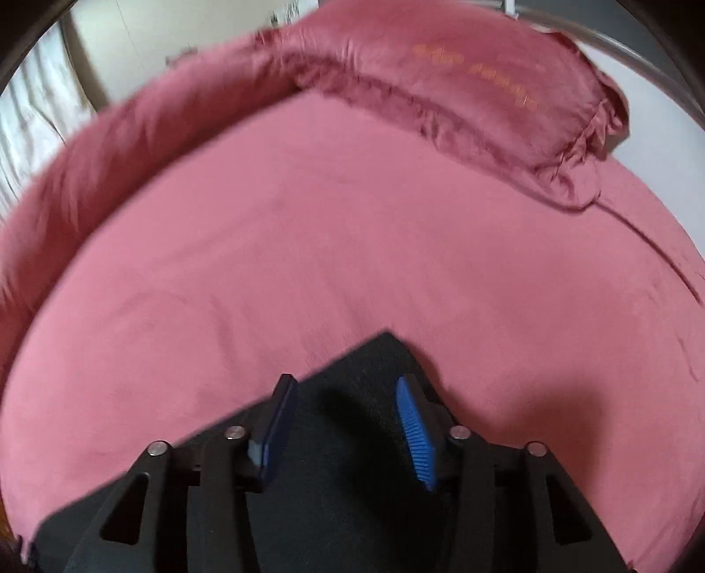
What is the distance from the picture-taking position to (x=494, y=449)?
70 millimetres

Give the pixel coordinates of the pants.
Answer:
(334, 506)

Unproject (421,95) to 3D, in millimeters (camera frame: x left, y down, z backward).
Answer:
(-105, -308, -297)

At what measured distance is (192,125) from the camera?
36.9 cm

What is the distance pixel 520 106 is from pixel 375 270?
0.301 metres

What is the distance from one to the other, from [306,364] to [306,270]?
0.085m

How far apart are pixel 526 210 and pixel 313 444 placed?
0.296 metres

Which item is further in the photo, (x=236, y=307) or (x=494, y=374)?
(x=236, y=307)

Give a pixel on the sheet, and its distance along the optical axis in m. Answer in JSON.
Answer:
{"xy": [308, 243], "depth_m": 0.251}

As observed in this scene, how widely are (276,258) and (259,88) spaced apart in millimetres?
427

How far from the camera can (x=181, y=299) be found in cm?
24.0

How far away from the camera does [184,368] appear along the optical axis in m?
0.203

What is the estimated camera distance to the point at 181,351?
21.2cm

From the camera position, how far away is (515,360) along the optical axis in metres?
0.170

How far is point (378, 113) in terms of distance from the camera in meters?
0.364

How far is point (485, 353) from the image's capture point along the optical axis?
0.177 metres

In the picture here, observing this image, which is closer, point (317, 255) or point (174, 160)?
point (317, 255)

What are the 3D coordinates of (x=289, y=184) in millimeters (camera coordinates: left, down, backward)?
(72, -148, -300)

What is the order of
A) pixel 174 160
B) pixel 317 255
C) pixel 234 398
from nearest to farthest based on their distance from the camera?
pixel 234 398 → pixel 317 255 → pixel 174 160
